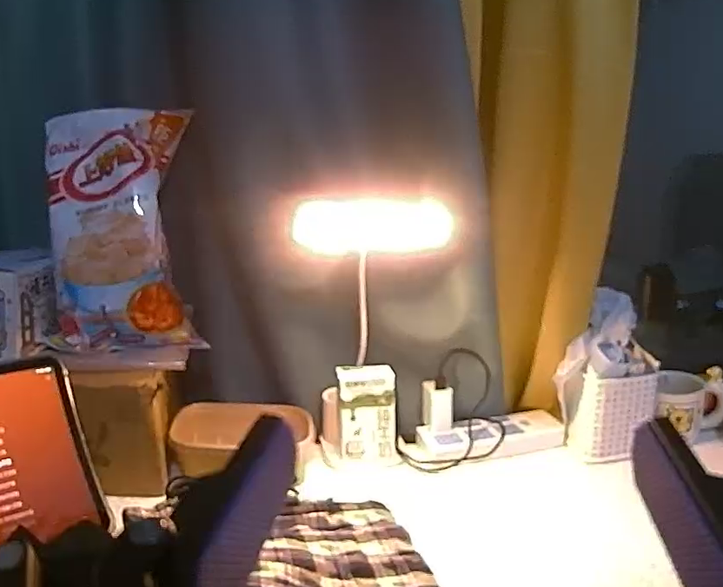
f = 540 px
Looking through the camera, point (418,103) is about 52.1 centimeters away.
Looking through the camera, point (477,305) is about 61.7 centimeters away.
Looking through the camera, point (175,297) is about 62.1 centimeters away.
